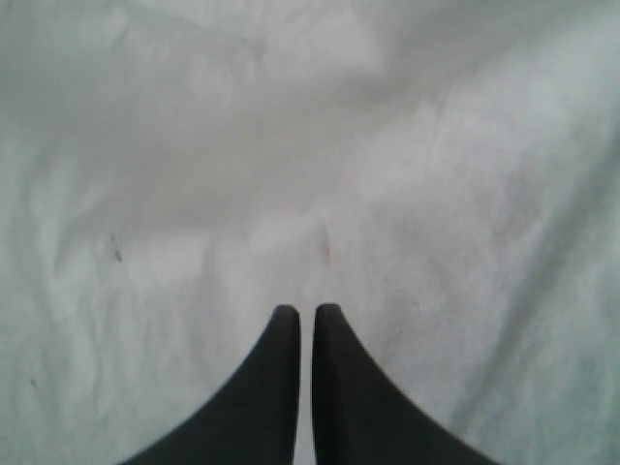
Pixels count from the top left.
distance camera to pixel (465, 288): 133 mm
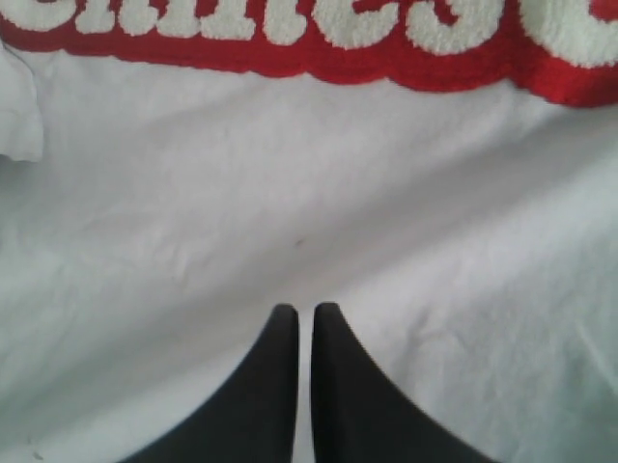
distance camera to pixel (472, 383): 152 mm
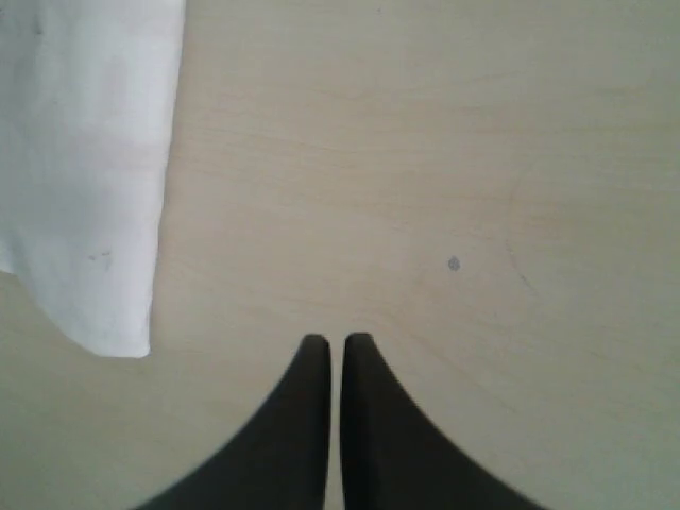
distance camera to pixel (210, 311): 244 mm
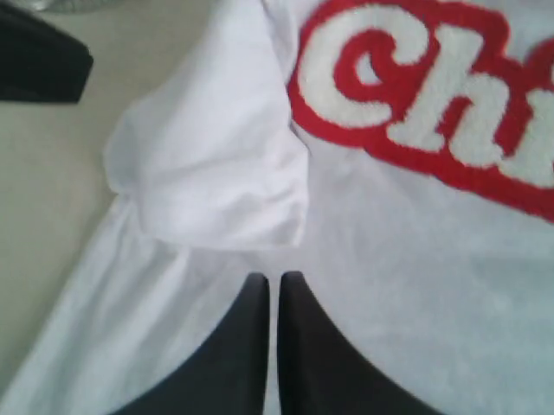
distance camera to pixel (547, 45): 188 mm
